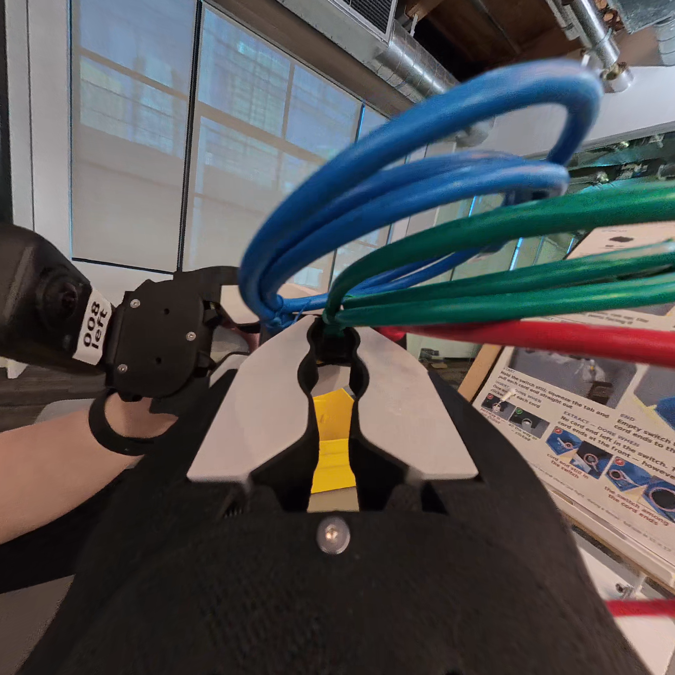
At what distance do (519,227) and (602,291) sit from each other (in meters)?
0.027

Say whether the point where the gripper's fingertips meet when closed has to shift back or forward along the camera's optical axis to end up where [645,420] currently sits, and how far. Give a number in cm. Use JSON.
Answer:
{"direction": "forward", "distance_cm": 15.2}

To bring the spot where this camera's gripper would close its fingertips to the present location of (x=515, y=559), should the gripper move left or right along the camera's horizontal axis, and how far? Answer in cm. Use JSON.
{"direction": "right", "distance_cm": 3.1}

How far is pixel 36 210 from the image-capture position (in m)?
1.924

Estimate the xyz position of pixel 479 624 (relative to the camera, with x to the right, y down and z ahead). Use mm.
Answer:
(20, 41, 41)

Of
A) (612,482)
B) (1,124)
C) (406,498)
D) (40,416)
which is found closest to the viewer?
(406,498)

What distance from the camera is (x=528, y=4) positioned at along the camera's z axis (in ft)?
7.620

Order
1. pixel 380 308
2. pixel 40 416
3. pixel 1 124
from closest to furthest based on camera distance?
pixel 380 308, pixel 40 416, pixel 1 124

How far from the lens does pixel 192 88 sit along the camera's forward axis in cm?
222.1

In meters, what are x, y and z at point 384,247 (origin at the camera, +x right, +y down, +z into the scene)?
(0.012, -0.022, 0.070)

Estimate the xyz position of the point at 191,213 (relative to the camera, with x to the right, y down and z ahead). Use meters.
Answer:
(-1.267, -1.075, 2.456)

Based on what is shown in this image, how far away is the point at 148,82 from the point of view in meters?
2.087

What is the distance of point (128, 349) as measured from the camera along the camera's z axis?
0.548 feet

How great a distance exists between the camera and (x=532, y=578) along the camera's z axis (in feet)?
0.148

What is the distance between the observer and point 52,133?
6.137 ft

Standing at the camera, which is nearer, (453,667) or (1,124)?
(453,667)

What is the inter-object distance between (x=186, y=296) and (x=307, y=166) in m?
3.164

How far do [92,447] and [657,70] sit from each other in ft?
11.396

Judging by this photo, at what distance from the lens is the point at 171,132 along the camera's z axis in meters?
2.235

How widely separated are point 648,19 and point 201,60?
2.895 meters

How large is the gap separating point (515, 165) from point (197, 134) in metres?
3.024

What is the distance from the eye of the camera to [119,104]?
6.705 ft

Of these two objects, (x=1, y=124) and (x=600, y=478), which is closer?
(x=600, y=478)

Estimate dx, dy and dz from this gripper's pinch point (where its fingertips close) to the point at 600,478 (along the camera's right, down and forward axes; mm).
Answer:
(282, 157, 157)

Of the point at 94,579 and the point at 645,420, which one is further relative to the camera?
the point at 645,420

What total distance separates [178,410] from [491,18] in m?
3.169

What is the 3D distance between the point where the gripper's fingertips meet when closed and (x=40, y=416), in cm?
60.3
